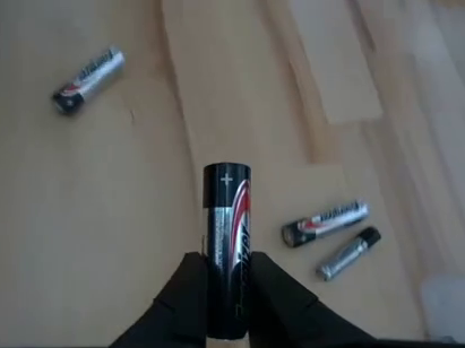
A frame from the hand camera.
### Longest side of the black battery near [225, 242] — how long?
4.4 centimetres

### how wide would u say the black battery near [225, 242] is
1.2 centimetres

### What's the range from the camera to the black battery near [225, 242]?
9.4 centimetres

